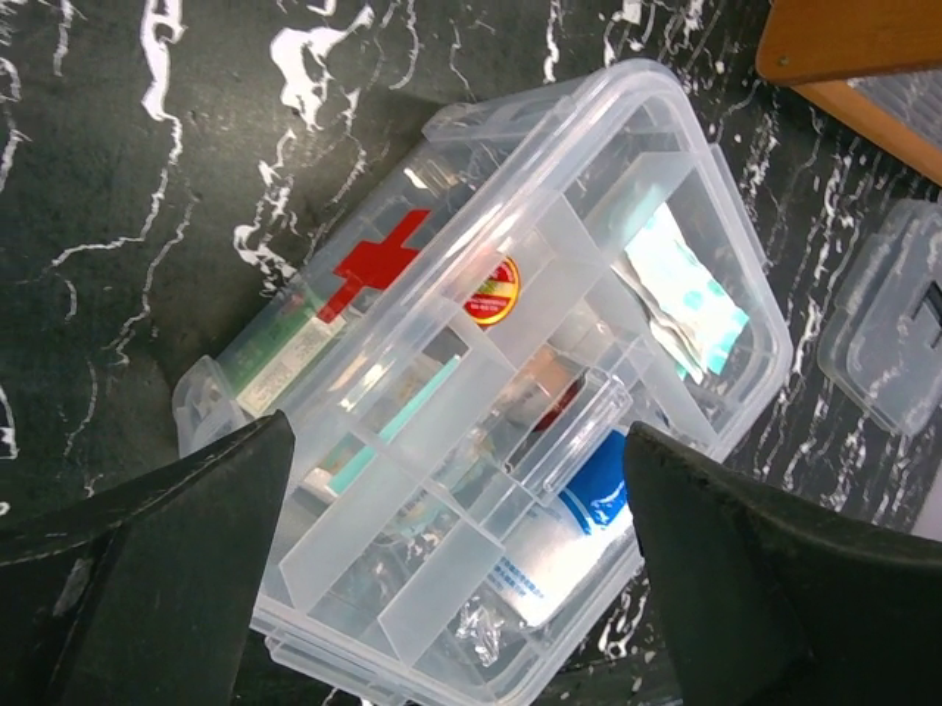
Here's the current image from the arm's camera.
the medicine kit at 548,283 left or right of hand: right
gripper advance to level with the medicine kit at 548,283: 5.7 centimeters
